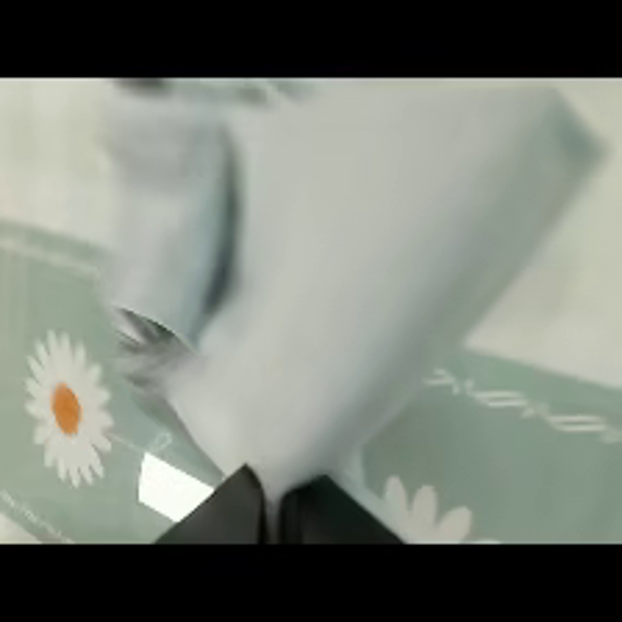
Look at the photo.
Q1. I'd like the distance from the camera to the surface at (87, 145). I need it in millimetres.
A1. Depth: 439mm.

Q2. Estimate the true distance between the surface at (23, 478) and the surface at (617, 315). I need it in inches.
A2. I'd say 19.8in.

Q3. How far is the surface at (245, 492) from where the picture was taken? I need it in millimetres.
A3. Depth: 158mm.

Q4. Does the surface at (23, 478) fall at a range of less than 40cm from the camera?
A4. no

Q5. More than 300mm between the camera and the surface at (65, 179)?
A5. yes

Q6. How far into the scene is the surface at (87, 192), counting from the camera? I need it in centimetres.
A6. It's roughly 44.8cm from the lens.

